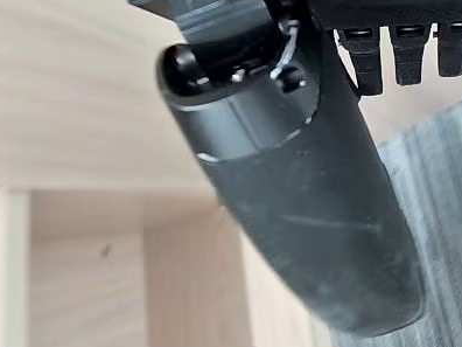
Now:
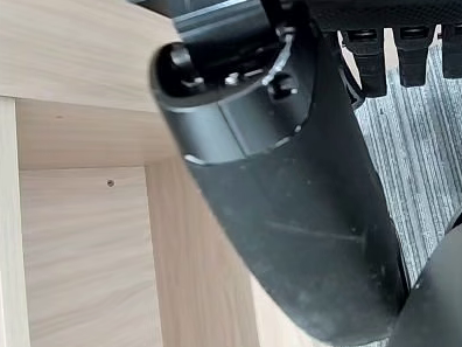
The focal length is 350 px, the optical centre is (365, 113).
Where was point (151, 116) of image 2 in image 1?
[160, 194]
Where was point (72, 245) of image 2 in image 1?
[62, 328]
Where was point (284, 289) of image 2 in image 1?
on the gripper
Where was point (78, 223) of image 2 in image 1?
[69, 302]
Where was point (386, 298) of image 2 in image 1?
on the gripper
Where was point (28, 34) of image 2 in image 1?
[45, 140]
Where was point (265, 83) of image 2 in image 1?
moved
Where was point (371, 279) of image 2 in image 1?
on the gripper
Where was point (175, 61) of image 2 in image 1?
on the gripper
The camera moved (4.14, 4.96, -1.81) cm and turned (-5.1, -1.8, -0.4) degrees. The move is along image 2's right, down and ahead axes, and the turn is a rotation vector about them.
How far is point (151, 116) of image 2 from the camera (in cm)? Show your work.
Match in image 1: (160, 194)
Lens distortion: small
With the camera's turn undone = (160, 194) rotated by (5.1, 1.8, 0.4) degrees = (177, 159)
Parallax in y = 159 - 116 = 43 px
Pixels from centre = 159 - 113 = 46 px
Depth = (focal length · move down - pixels from centre · move ahead) / parallax = (350 · 4.96 - 46 · (-1.81)) / 43 = (1736 - (-83.26)) / 43 = 1819.26 / 43 = 42.3 cm
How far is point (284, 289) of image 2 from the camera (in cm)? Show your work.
Match in image 1: it moves with the camera, so can't triangulate
Depth ≈ 8.2 cm
